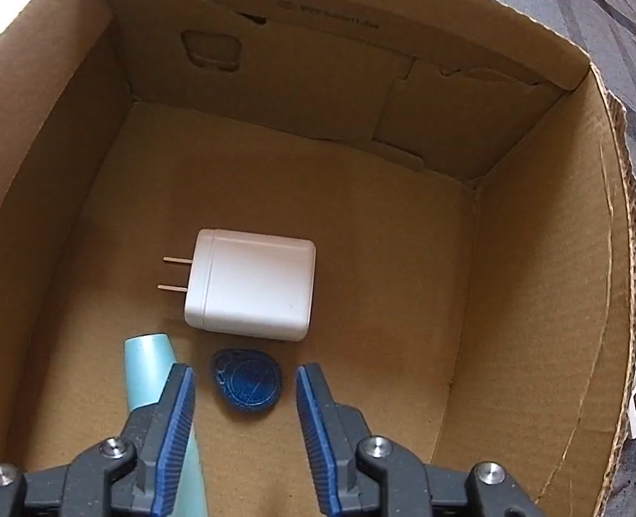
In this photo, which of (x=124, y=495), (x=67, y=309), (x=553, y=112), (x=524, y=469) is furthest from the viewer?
(x=67, y=309)

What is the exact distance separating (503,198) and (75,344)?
225mm

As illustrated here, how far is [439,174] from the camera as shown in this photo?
211 mm

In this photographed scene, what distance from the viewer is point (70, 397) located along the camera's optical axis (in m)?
0.149

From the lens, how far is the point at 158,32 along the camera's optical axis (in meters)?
0.149

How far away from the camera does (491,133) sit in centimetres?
17.0

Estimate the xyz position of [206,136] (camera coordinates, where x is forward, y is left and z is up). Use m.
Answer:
(0.198, 0.059, 0.067)

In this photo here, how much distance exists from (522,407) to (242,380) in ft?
0.385

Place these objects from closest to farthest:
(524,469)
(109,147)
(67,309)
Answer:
(524,469) → (67,309) → (109,147)

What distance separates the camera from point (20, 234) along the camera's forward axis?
12.4cm

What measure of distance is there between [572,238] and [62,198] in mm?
218

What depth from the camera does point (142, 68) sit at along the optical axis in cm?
17.2

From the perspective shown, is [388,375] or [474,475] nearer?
[474,475]

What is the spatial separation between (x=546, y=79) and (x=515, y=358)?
112 millimetres

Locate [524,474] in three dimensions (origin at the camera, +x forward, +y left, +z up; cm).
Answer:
(10.2, -7.4, -7.0)

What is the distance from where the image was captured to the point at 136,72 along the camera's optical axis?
17.5 centimetres

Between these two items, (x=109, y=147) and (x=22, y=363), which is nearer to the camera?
(x=22, y=363)

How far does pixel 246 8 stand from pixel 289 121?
7.2 cm

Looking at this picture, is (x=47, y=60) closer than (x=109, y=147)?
Yes

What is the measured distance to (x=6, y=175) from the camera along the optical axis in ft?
0.331

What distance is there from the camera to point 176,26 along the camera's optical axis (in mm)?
145

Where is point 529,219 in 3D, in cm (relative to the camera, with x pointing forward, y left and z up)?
(15.1, -9.4, 1.8)

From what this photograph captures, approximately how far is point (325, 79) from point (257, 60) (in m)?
0.033
